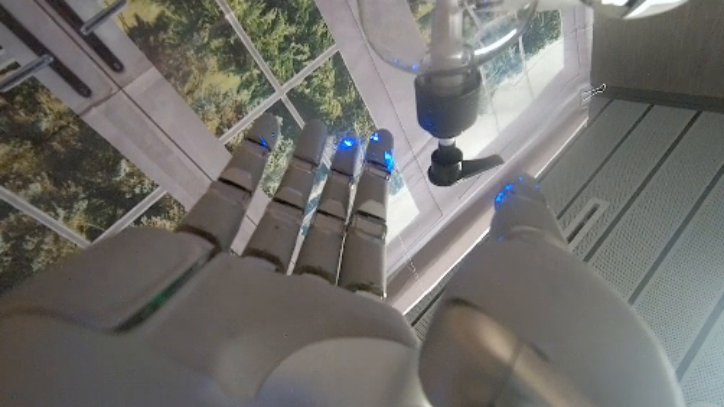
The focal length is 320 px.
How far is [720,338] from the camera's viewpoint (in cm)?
100.8

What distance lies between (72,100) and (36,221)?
0.477ft

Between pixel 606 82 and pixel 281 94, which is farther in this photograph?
pixel 606 82

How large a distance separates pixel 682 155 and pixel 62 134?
2066mm

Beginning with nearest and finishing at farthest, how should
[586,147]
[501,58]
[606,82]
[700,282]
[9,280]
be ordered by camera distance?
[9,280] → [501,58] → [700,282] → [586,147] → [606,82]

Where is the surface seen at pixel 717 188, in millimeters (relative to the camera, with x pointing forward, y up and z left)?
(1279, 57, -1417)

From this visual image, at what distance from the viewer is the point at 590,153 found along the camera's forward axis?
1638 millimetres

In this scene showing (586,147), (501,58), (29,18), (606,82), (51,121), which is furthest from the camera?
(606,82)

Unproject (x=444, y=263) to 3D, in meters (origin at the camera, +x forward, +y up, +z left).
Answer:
(0.803, -0.137, -0.206)

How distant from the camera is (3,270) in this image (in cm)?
39.3

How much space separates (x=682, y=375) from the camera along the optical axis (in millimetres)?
991

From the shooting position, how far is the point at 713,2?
131.2 centimetres

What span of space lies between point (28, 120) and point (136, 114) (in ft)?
0.325

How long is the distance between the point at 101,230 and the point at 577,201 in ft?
5.667

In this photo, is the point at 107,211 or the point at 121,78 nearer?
the point at 121,78

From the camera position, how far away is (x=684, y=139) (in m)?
1.469

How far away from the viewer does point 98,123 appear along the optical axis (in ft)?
1.271

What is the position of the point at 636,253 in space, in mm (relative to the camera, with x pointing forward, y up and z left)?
(1256, -178, -1071)

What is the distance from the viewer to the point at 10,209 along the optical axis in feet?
1.232

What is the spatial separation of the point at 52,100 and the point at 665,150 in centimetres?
206.8

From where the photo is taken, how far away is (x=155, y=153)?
43.1 cm

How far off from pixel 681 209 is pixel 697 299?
14.52 inches

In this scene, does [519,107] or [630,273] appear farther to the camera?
[630,273]
